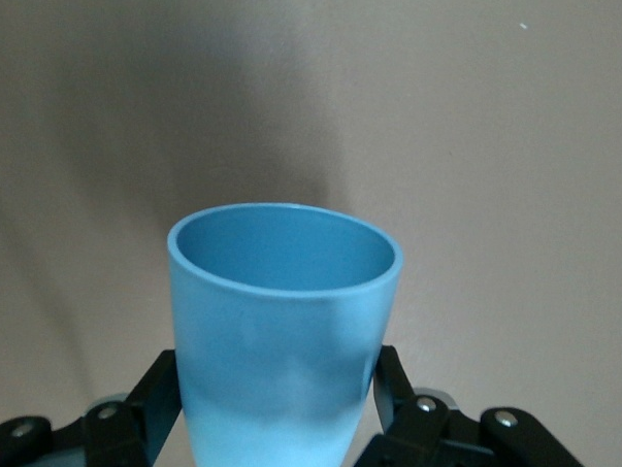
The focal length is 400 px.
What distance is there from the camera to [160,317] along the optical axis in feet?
0.709

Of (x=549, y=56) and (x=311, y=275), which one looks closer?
(x=311, y=275)

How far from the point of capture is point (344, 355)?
0.124 meters

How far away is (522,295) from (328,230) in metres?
0.133

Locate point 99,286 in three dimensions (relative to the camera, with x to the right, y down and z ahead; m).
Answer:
(-0.115, 0.029, 0.215)

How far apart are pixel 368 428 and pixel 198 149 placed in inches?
7.43

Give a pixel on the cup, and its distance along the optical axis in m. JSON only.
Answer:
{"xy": [283, 323], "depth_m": 0.112}

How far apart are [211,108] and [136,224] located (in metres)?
0.073

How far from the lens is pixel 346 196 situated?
219 mm

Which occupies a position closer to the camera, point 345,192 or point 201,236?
point 201,236

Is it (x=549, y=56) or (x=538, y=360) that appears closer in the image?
(x=549, y=56)

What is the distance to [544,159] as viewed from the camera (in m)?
0.223

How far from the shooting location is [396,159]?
8.61 inches

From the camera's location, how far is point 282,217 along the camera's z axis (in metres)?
0.174

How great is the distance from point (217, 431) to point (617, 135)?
0.811 ft

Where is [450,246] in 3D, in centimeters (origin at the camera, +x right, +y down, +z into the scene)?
(7.8, 0.7, 22.6)

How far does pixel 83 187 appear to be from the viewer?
210 millimetres

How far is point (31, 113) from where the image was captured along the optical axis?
205 millimetres
